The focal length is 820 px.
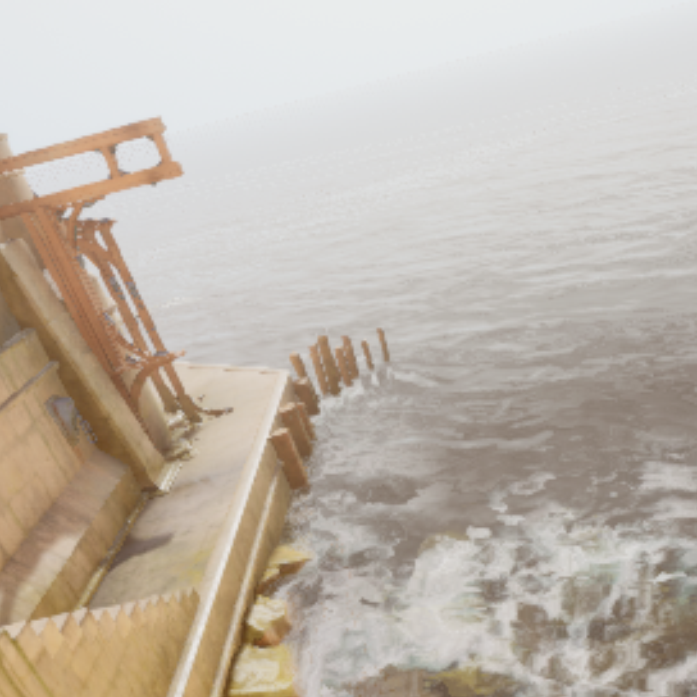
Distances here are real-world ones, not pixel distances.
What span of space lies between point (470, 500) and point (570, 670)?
750 cm

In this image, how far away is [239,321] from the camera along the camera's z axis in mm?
44250

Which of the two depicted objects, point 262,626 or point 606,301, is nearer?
point 262,626

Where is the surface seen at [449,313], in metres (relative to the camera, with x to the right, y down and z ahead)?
(4.26, -1.31, 34.50)

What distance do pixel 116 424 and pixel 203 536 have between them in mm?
3628

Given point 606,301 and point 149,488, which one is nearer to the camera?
point 149,488

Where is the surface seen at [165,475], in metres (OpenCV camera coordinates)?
(-3.84, 2.87, 18.88)

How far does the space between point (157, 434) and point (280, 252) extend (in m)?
42.0

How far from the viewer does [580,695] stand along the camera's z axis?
10705 millimetres

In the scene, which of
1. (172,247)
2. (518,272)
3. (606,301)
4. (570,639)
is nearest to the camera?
(570,639)

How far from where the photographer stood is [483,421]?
75.3ft

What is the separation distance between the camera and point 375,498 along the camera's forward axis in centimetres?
2046

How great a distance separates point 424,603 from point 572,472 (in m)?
5.93

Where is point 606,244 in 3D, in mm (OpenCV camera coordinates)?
(11907, -4763, 37972)

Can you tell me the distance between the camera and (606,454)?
18737 mm

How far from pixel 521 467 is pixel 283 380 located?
23.7 ft

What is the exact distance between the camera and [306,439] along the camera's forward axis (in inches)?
846

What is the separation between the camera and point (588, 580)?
13.3 meters

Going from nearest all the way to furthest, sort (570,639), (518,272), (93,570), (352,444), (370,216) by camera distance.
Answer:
(570,639) < (93,570) < (352,444) < (518,272) < (370,216)

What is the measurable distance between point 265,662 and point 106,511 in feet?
16.3

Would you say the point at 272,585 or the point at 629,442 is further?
the point at 629,442

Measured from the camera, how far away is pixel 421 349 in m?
31.0

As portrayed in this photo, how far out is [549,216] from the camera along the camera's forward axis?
157 feet
